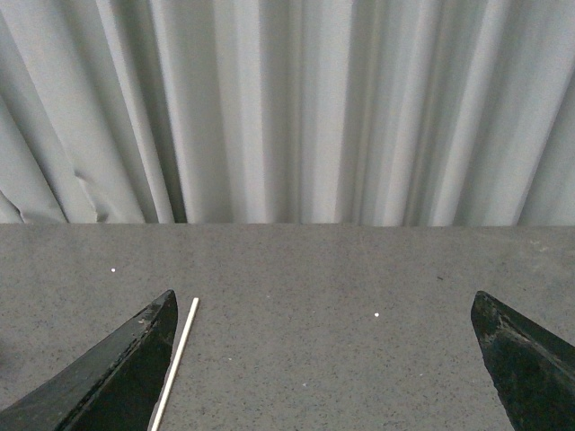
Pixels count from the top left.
Measured from the camera, the surface at (285, 275) is 55.7 cm away.
In this image, the depth of the surface at (18, 367) is roughly 41.4 cm.
From the viewpoint of this photo, the surface at (222, 362) is 41.8 cm away.
The surface at (25, 113) appears at a camera distance of 59.5 cm.
The surface at (246, 70) appears at a camera distance of 56.5 cm.
The nearer to the camera, of the surface at (378, 400) and the surface at (492, 358), is the surface at (492, 358).
The vector from the surface at (378, 400) to the surface at (18, 367) has a length of 41.3 cm.
The distance of the surface at (222, 362) from the surface at (285, 275) is about 17.7 cm.
